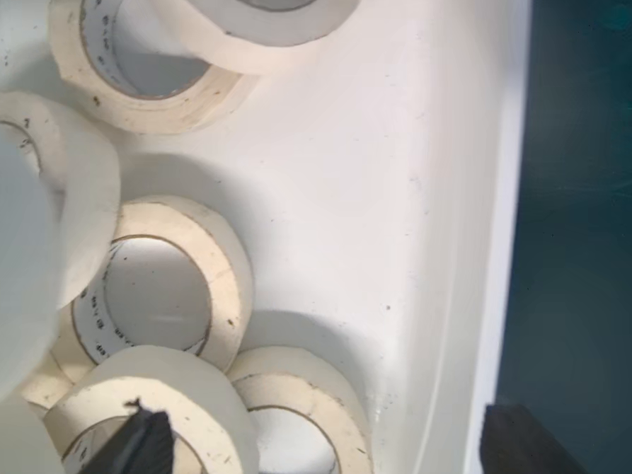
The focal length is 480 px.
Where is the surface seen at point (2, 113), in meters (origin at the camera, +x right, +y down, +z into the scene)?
(-0.169, -0.063, 0.250)

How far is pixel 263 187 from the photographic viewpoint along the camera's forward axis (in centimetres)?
29.7

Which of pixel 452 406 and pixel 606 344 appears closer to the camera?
pixel 452 406

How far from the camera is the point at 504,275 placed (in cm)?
22.5

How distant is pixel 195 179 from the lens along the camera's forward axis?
0.297 m

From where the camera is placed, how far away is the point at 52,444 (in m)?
0.234

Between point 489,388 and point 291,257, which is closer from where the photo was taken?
point 489,388

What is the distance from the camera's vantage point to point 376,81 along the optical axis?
0.288 m

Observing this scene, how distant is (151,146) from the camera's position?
29.4 cm

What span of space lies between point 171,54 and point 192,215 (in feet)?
0.325

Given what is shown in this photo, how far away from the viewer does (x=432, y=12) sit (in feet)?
0.925

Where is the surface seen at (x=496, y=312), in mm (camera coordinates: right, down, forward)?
(84, 31, 227)

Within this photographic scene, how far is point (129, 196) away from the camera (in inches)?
11.77

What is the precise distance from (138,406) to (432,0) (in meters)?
0.269

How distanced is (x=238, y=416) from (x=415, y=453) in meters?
0.113

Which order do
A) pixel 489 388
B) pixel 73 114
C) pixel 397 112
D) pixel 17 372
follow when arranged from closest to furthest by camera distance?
pixel 17 372 → pixel 489 388 → pixel 73 114 → pixel 397 112

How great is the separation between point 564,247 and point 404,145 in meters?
0.119

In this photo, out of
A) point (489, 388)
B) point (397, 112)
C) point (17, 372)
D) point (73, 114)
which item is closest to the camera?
point (17, 372)

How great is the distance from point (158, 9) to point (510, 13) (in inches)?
6.65

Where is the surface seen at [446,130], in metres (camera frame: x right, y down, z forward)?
(0.081, -0.063, 0.292)

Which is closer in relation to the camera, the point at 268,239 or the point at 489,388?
the point at 489,388

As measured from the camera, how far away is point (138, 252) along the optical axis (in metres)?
0.306

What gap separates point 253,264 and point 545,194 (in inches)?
7.44
